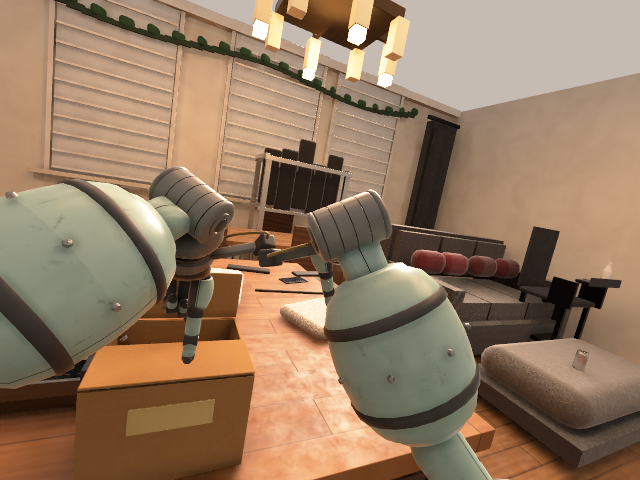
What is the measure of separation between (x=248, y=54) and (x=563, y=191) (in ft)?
12.807

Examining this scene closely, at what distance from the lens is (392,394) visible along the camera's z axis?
217 mm

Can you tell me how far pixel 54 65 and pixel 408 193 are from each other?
4.472m

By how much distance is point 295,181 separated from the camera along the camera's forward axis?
2.998m

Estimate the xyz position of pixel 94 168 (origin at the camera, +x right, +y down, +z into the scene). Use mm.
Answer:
(-2309, -732, 3018)

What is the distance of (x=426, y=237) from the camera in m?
3.056

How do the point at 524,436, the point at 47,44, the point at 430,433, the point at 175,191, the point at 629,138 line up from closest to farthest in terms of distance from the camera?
the point at 430,433 → the point at 175,191 → the point at 524,436 → the point at 47,44 → the point at 629,138

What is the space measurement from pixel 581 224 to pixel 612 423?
7.330 ft

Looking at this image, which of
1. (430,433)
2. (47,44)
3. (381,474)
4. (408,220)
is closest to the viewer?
(430,433)

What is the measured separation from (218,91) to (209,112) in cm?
25.9

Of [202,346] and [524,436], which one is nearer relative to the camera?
[202,346]

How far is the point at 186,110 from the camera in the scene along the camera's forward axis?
3.280 meters

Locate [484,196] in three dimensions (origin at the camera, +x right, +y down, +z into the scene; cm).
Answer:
(238.5, -63.1, 427.2)

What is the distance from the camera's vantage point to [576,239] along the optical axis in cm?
323.0

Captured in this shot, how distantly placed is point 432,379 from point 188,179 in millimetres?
274

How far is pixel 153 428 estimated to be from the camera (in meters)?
0.406

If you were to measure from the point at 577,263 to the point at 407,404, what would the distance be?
13.290ft

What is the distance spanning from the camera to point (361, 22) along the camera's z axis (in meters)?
1.300

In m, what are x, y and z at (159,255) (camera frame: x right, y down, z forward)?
(-0.120, 0.012, 0.220)

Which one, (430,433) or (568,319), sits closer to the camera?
(430,433)

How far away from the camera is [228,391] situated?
1.448 ft

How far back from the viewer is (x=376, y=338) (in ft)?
0.724

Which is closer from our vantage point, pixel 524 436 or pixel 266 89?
pixel 524 436
